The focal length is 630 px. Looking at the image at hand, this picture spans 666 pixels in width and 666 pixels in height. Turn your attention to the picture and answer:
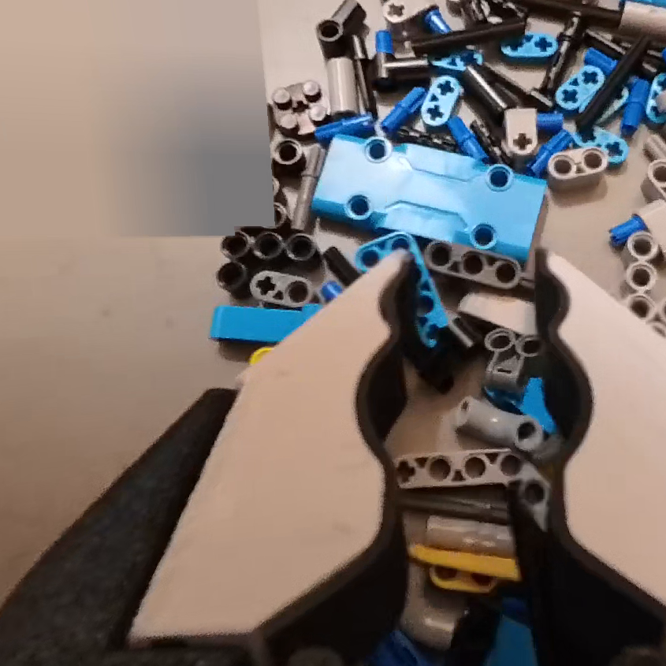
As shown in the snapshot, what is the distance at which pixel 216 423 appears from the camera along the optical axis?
94 millimetres

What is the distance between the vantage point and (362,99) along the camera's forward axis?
6.83 inches

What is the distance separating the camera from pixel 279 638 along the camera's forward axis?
67mm

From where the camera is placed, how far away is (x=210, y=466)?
0.087m

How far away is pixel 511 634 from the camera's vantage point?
0.430 ft

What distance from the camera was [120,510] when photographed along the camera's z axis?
0.084 meters

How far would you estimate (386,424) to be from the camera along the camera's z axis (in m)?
0.106

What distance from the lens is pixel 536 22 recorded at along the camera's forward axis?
0.171m
